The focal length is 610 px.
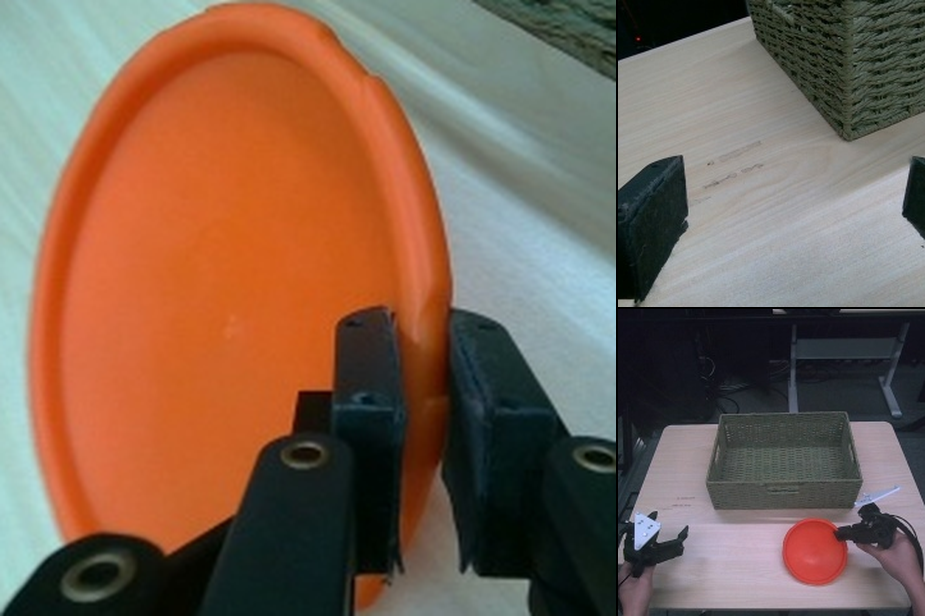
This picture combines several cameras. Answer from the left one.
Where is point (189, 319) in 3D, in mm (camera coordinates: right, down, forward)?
(-32, 3, 173)

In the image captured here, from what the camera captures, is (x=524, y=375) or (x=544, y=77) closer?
(x=524, y=375)

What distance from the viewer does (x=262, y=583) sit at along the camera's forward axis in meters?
0.051

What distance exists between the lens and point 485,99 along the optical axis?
0.182 meters

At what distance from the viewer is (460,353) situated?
0.087 meters

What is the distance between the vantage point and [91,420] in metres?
0.179

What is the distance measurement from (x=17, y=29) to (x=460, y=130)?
22.9 cm

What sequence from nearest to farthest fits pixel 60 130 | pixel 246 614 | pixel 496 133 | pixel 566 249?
pixel 246 614, pixel 566 249, pixel 496 133, pixel 60 130

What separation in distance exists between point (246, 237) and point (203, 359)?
0.035 m

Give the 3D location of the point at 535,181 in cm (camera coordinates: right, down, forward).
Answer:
(6.3, -3.5, 16.5)

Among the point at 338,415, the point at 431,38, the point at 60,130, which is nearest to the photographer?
the point at 338,415

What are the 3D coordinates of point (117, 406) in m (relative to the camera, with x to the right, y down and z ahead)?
(-0.053, 0.028, 0.176)

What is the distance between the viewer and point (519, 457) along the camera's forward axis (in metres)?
0.070

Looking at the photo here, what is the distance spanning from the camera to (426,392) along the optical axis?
0.090 m

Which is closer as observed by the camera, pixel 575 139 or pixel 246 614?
pixel 246 614

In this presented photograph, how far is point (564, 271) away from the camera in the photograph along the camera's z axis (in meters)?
0.153

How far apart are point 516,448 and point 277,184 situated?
0.356 feet

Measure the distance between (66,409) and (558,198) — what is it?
0.500 ft

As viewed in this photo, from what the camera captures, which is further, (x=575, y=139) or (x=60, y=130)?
(x=60, y=130)

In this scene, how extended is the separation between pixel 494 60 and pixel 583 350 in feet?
0.318

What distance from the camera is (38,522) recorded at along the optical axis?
189 mm

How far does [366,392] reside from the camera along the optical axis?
0.250 feet

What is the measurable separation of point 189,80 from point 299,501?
0.147 meters
